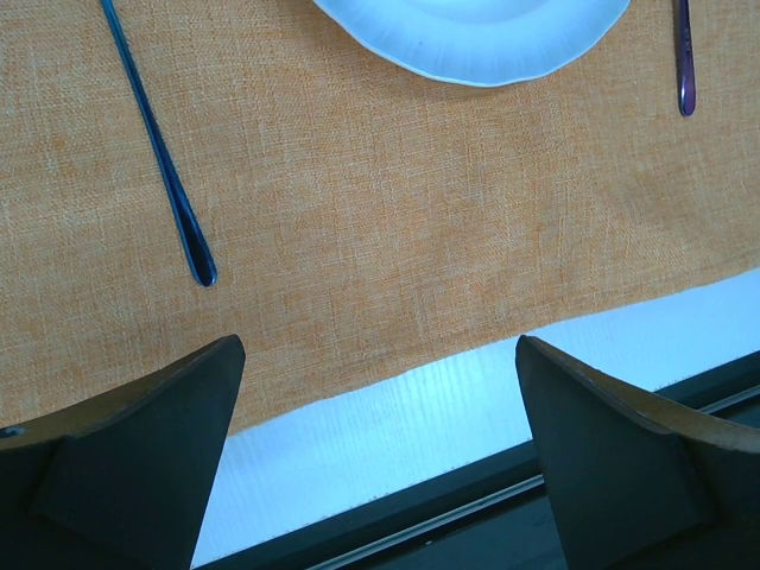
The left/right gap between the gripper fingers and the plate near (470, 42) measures 0.043 m to the right.
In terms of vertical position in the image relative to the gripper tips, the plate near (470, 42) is further up.
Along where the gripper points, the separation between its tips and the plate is 0.153 m.
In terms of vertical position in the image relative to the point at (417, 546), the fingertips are further up.
